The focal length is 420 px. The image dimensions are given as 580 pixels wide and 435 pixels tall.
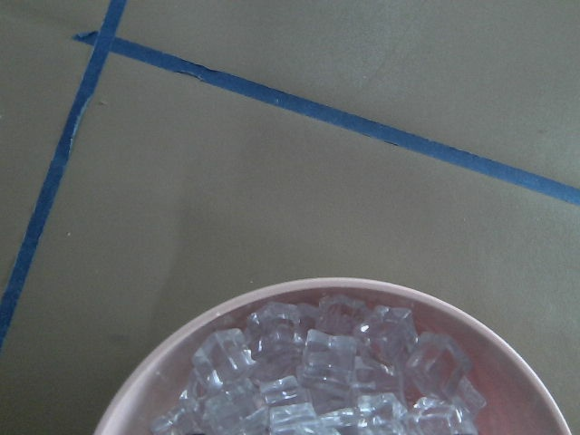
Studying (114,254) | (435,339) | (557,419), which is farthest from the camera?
(114,254)

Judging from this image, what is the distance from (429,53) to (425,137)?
54 millimetres

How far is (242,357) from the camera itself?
8.23 inches

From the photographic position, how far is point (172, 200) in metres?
0.260

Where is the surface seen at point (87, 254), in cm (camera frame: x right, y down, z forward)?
(-12.5, 2.3, 25.8)

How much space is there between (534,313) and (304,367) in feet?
0.522

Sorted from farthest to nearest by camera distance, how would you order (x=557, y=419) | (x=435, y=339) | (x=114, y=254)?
(x=114, y=254)
(x=435, y=339)
(x=557, y=419)

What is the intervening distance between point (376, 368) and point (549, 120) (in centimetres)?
19.5

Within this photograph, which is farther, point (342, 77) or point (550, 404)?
point (342, 77)

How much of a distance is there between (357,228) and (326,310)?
73 mm

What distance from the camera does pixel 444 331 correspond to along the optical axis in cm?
19.7

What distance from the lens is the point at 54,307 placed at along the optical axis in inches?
10.09

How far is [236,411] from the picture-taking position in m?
0.202

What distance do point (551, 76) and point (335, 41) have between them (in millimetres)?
141

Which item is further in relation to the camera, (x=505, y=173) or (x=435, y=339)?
(x=505, y=173)

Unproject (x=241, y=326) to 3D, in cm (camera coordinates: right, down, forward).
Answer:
(-2.5, 5.5, 21.0)

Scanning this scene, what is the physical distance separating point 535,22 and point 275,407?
28.2cm

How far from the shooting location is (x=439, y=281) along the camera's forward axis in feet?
0.862

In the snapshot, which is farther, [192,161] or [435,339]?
[192,161]

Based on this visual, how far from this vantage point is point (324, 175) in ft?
0.863

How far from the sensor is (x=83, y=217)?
0.848ft

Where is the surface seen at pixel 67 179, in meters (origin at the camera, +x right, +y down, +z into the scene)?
(-0.138, -0.022, 0.259)

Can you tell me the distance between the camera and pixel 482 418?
0.206 metres
